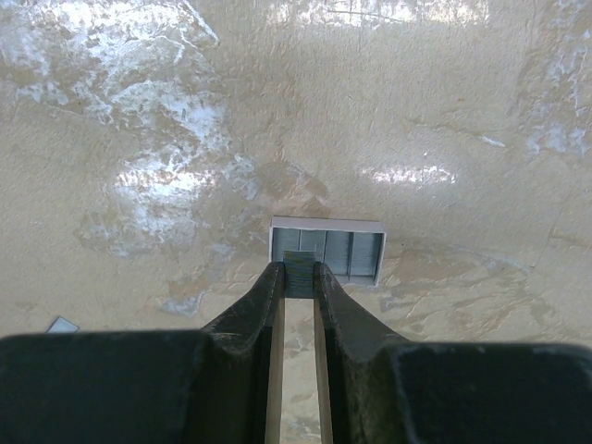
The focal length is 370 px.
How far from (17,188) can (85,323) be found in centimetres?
8.0

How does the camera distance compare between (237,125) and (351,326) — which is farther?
(237,125)

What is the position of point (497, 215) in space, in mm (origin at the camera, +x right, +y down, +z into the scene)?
(96, -6, 178)

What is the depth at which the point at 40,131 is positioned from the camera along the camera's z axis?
0.159 metres

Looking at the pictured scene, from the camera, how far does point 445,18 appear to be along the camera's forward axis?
143 mm

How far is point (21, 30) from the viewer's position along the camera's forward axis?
14.3 centimetres

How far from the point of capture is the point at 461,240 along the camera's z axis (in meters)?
0.184

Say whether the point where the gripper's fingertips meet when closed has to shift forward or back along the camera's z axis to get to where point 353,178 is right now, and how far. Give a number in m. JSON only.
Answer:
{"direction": "forward", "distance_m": 0.020}

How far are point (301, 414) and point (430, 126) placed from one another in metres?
0.191

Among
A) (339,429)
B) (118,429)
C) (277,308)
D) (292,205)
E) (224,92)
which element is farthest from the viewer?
(292,205)

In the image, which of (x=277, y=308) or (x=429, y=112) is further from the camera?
(x=429, y=112)

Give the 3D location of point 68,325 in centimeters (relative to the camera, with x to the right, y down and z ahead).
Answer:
(-13.2, 5.5, 20.2)

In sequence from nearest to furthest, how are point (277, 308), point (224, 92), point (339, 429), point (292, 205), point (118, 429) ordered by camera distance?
point (118, 429), point (339, 429), point (277, 308), point (224, 92), point (292, 205)

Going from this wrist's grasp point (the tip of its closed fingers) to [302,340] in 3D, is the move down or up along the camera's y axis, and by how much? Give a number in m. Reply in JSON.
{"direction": "down", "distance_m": 0.047}

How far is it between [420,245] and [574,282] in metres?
0.091

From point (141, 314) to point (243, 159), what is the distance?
0.107m

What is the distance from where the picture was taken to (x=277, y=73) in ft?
0.495

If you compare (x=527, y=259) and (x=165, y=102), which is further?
(x=527, y=259)

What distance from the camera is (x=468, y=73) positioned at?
152mm

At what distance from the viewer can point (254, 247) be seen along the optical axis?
184 millimetres

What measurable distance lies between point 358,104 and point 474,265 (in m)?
0.104

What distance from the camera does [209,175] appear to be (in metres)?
0.168

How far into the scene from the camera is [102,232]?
18.0 cm

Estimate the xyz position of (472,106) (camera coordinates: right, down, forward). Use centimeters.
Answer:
(7.3, -5.3, 15.7)

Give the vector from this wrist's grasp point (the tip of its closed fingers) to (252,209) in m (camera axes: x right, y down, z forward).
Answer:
(-0.023, -0.027, 0.026)

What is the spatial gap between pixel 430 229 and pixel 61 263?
18.9cm

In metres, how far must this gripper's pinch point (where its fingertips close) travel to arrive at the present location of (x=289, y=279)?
0.007
